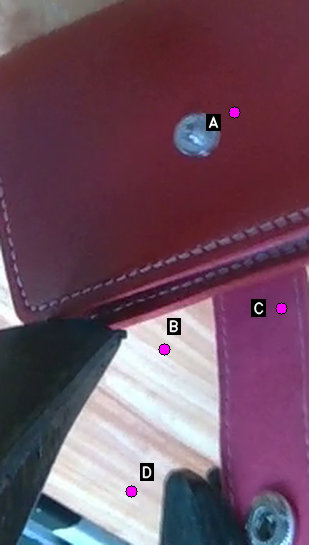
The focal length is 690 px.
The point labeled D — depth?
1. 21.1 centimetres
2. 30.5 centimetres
2
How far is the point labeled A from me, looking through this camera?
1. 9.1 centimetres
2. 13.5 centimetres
2
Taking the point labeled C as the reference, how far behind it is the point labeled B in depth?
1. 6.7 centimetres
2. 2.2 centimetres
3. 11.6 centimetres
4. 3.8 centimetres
3
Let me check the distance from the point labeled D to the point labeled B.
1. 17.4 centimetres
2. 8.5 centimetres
2
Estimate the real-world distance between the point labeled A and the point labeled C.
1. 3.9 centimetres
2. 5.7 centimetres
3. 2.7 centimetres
1
